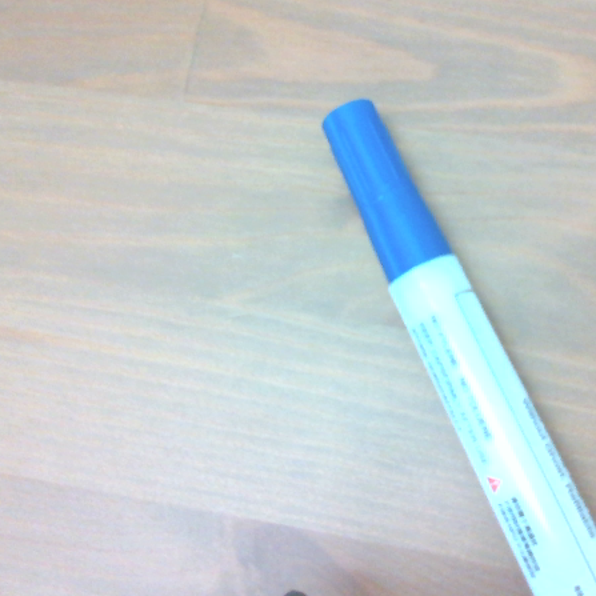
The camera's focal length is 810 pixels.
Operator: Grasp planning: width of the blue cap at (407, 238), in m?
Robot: 0.013m or so.
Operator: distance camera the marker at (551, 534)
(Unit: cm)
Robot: Looks like 15.3cm.
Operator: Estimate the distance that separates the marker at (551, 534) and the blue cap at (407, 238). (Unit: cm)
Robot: 6.4cm
